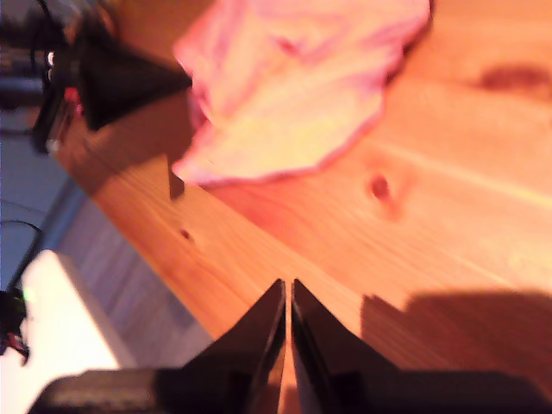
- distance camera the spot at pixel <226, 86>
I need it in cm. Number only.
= 34.2
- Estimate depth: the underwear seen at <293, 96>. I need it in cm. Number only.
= 29.1
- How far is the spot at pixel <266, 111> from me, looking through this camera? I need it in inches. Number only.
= 11.8
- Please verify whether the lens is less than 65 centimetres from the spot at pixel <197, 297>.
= Yes
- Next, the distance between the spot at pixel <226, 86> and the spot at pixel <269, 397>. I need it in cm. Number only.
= 29.3
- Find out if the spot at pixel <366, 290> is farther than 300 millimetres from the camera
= No
